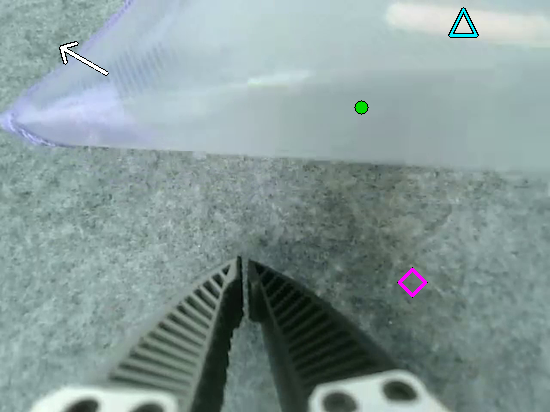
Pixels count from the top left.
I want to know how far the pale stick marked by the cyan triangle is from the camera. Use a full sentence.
Seen from the camera, the pale stick marked by the cyan triangle lies at a depth of 17.6cm.

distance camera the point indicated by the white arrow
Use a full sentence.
The camera is separated from the point indicated by the white arrow by 17.9cm.

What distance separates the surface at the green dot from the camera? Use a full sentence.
The camera sees the surface at the green dot at a depth of 16.8cm.

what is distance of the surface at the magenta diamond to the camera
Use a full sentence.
The depth at the surface at the magenta diamond is 15.1cm.

